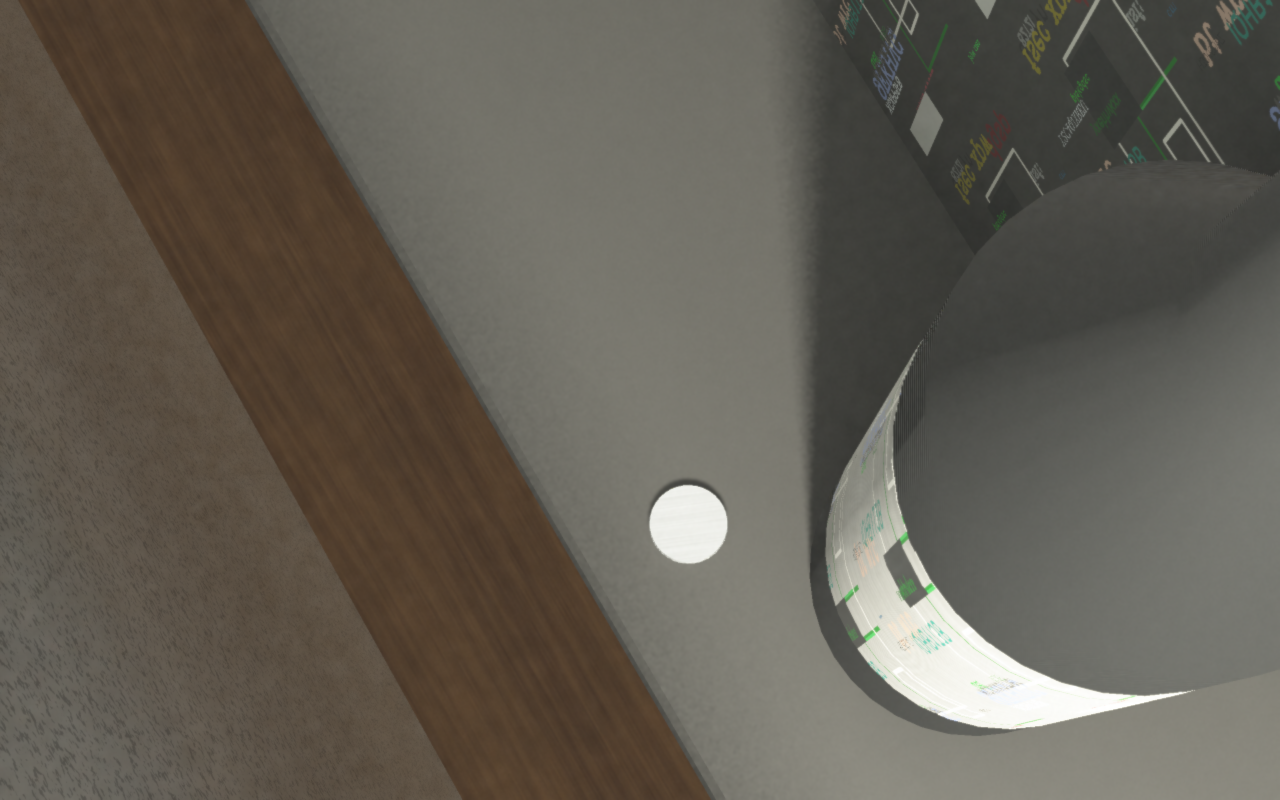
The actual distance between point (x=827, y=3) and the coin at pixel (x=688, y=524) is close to 14 cm.
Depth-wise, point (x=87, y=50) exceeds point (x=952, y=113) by 80 cm.
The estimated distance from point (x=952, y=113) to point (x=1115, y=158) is 8 cm.
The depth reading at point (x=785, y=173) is 47 cm.
